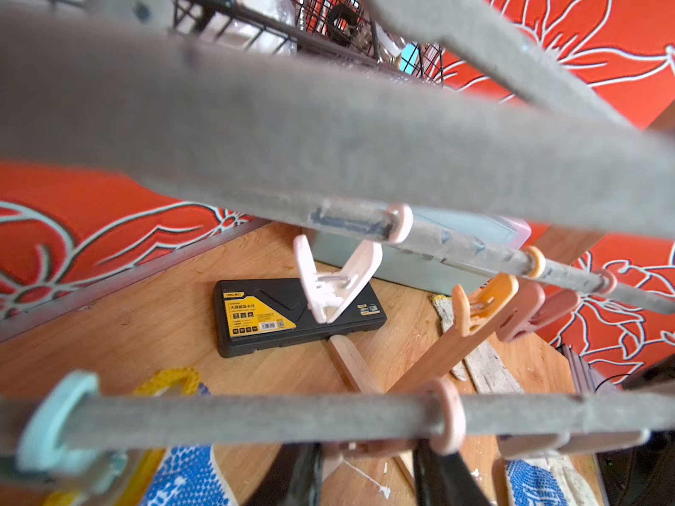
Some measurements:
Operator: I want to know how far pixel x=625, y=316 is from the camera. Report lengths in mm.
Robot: 628 millimetres
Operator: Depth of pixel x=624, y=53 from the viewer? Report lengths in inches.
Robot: 19.0 inches
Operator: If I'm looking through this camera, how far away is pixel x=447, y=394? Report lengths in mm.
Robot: 68 millimetres
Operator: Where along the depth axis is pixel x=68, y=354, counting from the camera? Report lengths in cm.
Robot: 28.4 centimetres
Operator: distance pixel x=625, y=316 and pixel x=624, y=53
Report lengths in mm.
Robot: 545 millimetres
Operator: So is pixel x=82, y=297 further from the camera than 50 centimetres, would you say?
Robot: no
